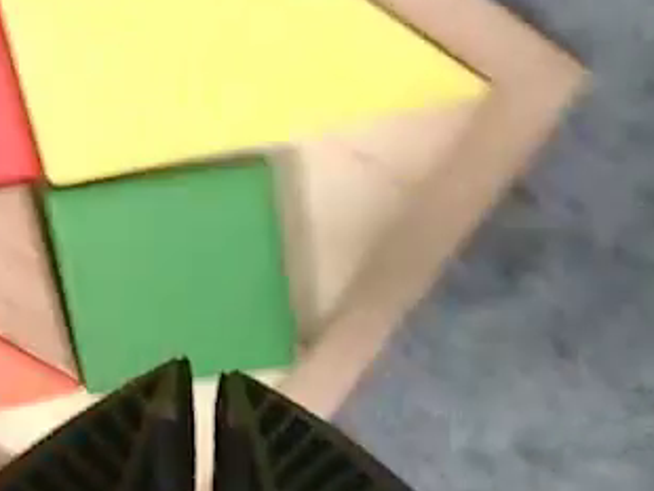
the spot at [391, 239] camera distance - 6.3 inches
the wooden tray at [534, 87] distance from viewpoint - 6.0 inches
the green square at [169, 268] distance from viewpoint - 6.0 inches
distance camera to the spot at [437, 300] - 6.7 inches
3D dist the green square at [169, 268] to the wooden tray at [534, 87] - 2.5 inches
the spot at [190, 289] depth (from camera) - 6.1 inches
depth at the spot at [422, 361] - 6.8 inches
the spot at [159, 199] depth (from camera) - 5.9 inches
